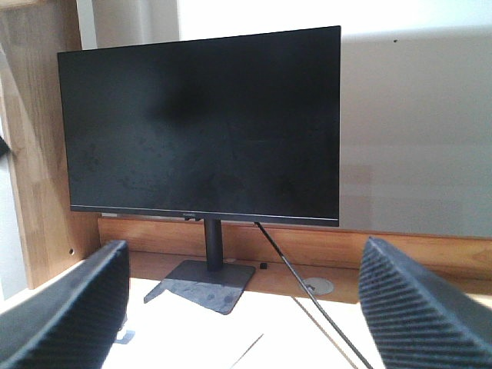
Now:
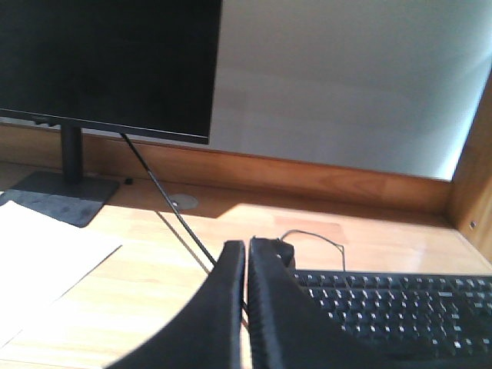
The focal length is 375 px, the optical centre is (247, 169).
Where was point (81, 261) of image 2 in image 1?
[227, 350]
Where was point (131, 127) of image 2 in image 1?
[264, 215]
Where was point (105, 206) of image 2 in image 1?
[245, 292]
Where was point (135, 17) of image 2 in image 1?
[262, 120]
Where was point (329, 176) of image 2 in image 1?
[483, 250]
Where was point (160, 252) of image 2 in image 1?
[301, 342]
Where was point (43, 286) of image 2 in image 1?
out of view
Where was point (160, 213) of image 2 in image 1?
[296, 298]
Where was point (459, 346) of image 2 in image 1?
out of view
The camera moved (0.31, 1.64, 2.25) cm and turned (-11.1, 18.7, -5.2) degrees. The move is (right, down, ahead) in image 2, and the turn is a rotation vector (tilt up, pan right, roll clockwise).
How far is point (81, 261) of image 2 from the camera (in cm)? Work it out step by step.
Match in image 1: (227, 350)
Lens distortion: small
With the camera's turn undone = (227, 350) rotated by (11.1, -18.7, 5.2) degrees = (90, 269)
Parallax in x = 90 - 81 = 9 px, too small to triangulate
Estimated depth ≈ 54.1 cm
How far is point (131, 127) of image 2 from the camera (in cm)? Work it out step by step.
Match in image 1: (264, 215)
Lens distortion: small
With the camera's turn undone = (264, 215) rotated by (11.1, -18.7, 5.2) degrees = (138, 138)
Parallax in y = 138 - 127 = 11 px
Pixels from centre = 138 - 169 = -31 px
Depth = (focal length × move down - pixels from centre × move ahead) / parallax = (375 × 1.64 - (-31) × 2.25) / 11 = (615 - (-69.75)) / 11 = 684.75 / 11 = 62.2 cm
